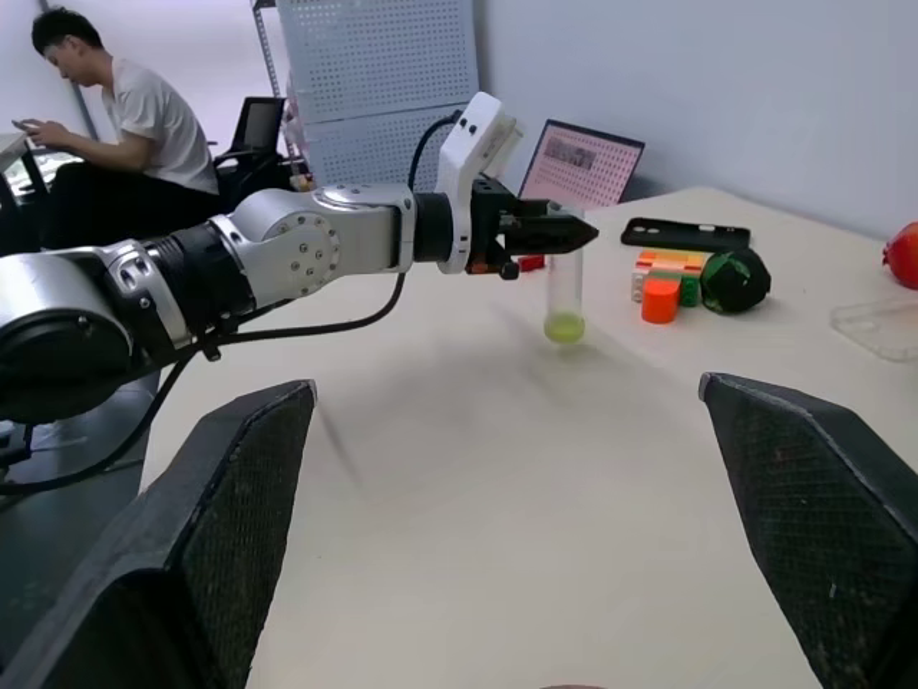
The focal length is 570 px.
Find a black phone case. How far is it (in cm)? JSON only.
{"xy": [641, 233], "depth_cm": 70.5}
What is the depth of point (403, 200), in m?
0.36
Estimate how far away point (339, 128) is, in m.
1.35
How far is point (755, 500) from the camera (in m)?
0.09
